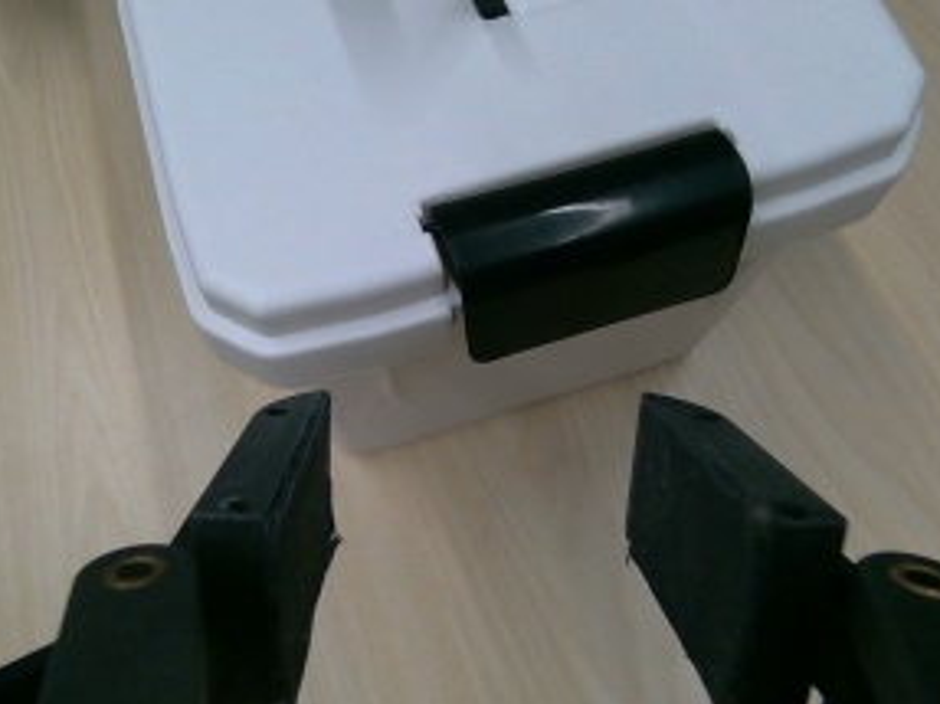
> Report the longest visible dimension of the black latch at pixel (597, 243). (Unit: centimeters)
6cm.
